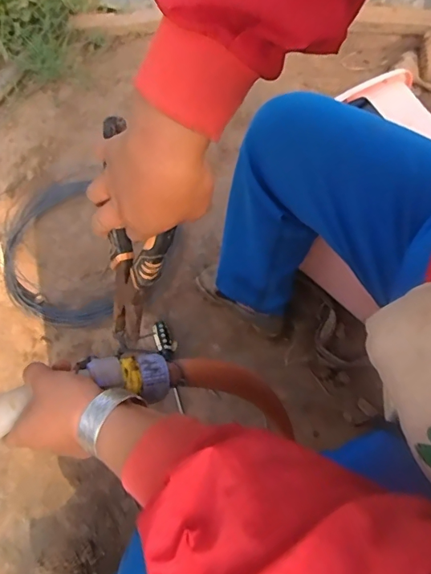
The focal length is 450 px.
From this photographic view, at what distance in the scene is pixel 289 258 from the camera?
0.706 m

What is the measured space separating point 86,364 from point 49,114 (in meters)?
1.264

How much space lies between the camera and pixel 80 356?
3.060 ft

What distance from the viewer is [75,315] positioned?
103.0 cm

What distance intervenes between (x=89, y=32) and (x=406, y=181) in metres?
1.570

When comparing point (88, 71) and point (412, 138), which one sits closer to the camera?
point (412, 138)

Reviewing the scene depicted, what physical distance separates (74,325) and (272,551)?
850mm

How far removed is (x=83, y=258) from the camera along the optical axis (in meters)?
1.132

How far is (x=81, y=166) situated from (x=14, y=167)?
7.83 inches

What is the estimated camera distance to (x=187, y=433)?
0.312 meters

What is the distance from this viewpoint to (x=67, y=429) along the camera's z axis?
350 millimetres

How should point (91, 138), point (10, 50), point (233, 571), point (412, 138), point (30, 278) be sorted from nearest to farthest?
point (233, 571)
point (412, 138)
point (30, 278)
point (91, 138)
point (10, 50)

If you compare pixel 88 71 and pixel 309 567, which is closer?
pixel 309 567

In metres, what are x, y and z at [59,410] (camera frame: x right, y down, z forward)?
(-0.123, 0.097, 0.357)

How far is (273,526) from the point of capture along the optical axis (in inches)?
9.55

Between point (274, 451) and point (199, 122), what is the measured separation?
0.203m

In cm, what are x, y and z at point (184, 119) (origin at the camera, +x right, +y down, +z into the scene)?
(-1.7, -9.3, 25.2)

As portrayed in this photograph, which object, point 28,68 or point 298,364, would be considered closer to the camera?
point 298,364

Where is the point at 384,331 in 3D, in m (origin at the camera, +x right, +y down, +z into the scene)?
(0.099, 0.026, 0.266)

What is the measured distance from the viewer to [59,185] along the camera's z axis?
1241 mm

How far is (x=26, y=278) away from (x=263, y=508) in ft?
3.267

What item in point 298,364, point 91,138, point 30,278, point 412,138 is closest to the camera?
point 412,138

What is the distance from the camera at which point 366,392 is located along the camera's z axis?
2.759ft
